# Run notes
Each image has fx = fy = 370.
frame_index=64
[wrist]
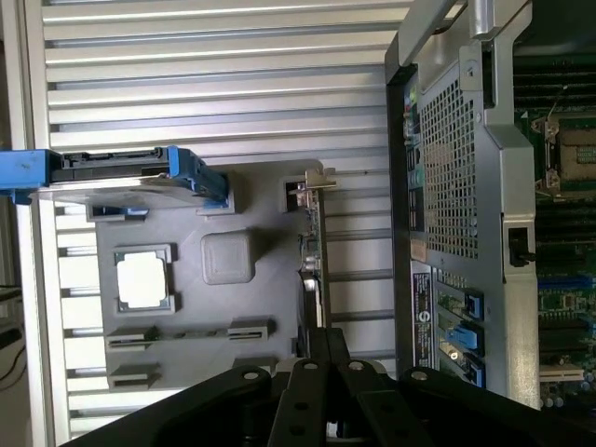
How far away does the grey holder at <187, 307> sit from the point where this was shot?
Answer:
13.7 in.
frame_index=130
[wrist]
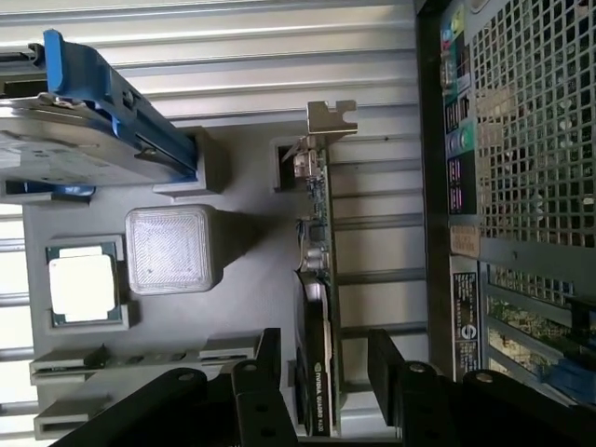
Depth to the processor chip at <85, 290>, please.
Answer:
9.6 in.
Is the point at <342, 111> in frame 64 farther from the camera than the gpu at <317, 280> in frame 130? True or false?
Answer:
True.
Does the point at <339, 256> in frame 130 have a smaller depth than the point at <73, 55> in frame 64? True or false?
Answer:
True.
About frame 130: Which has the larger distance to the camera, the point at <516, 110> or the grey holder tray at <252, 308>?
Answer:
The grey holder tray at <252, 308>.
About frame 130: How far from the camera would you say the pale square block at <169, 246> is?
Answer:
4.6 in.
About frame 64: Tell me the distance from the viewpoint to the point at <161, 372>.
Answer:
13.7 in.
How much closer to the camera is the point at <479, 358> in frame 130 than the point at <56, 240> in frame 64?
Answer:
4.4 in.
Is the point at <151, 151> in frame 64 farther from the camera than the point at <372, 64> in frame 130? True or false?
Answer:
False.
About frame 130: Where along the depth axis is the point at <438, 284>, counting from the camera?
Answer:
9.7 in.
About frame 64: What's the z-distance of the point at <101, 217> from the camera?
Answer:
12.2 in.
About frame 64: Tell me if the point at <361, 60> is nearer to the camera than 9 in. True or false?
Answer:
False.
